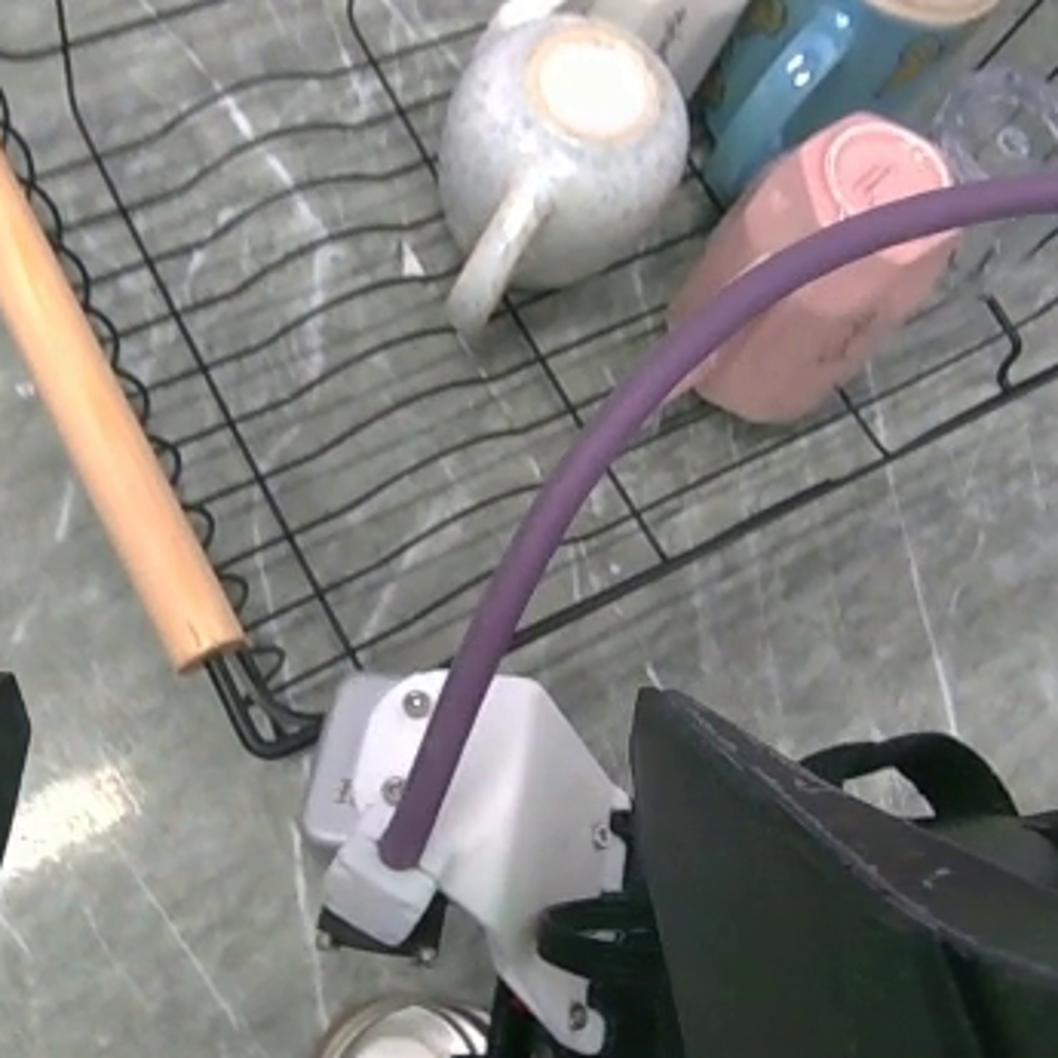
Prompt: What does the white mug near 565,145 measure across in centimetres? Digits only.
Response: 9.4

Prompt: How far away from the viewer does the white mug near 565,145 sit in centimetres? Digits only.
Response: 43.9

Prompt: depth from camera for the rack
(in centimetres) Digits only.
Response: 55.2

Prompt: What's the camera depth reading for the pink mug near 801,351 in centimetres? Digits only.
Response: 45.5

